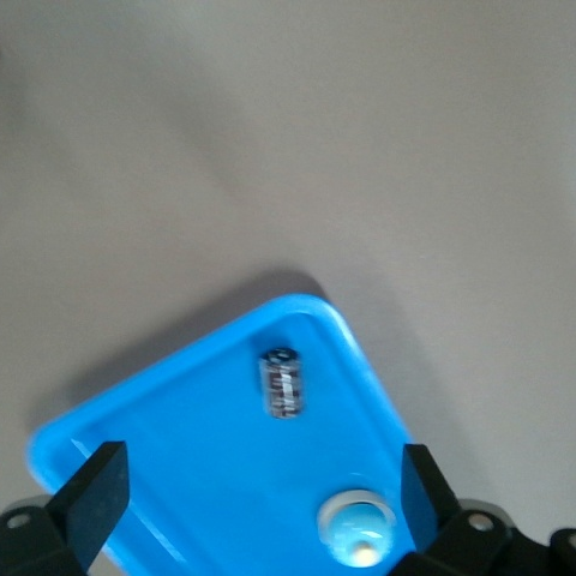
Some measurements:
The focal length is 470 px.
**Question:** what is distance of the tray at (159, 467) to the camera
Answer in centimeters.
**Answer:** 38.7 cm

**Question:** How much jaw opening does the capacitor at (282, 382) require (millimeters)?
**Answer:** 29 mm

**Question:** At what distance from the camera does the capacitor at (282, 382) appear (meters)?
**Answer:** 0.341 m

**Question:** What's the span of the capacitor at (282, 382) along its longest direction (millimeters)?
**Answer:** 52 mm

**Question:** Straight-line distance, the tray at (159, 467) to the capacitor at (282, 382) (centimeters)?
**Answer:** 14.0 cm

